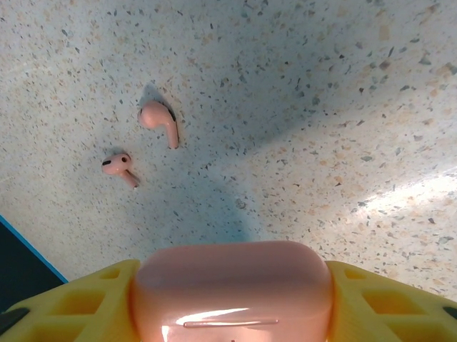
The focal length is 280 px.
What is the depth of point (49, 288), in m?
0.531
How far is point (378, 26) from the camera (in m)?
0.099
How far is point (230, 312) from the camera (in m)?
0.072
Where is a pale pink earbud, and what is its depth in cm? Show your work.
Position in the image: (154, 114)
Endpoints: (143, 107), (177, 134)
Size in the image = √((177 - 143)² + (134 - 107)²) = 43 px
Actual size ≈ 2.5 cm
Depth = focal length · actual size / size in the image = 280 · 2.5 / 43 = 16.3 cm
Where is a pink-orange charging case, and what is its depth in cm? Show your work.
Position in the image: (255, 291)
Endpoints: (131, 291), (331, 291)
Size in the image = 331 - 131 = 200 px
Actual size ≈ 5.4 cm
Depth = focal length · actual size / size in the image = 280 · 5.4 / 200 = 7.6 cm
